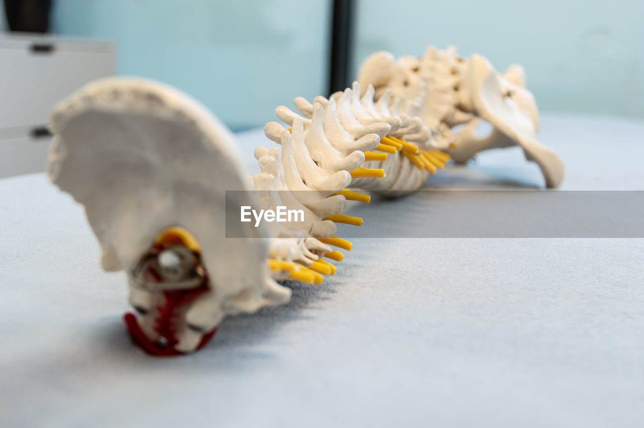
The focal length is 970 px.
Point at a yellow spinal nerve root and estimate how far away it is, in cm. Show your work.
Pixel: (354, 196)
Edges: (330, 195), (370, 199)
Size in pixels = √((370 − 330)² + (199 − 195)²) = 40 px
True size ≈ 3.0 cm
Distance = focal length × true size ÷ size in pixels = 970 × 3.0 ÷ 40 = 72.8 cm
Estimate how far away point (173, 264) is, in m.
0.52
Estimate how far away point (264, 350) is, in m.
0.55
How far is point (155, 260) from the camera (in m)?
0.53
